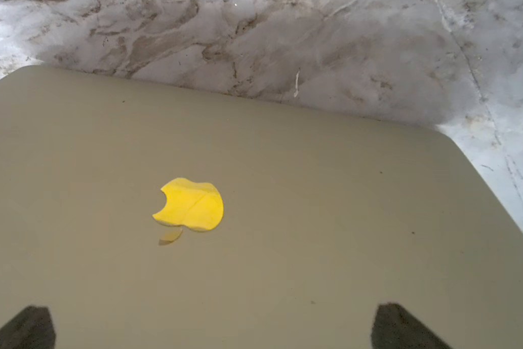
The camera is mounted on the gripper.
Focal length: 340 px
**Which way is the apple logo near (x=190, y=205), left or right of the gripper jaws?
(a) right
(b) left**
b

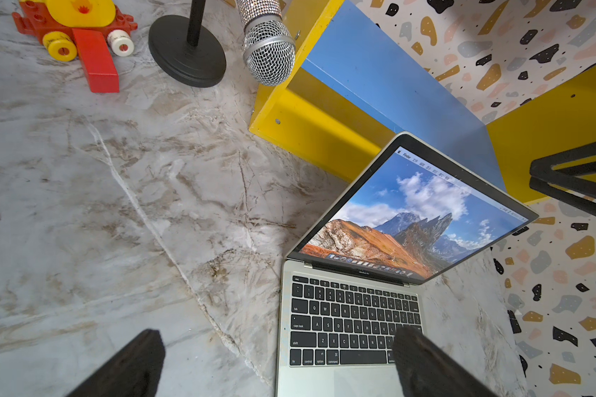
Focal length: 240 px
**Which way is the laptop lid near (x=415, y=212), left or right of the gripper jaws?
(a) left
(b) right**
b

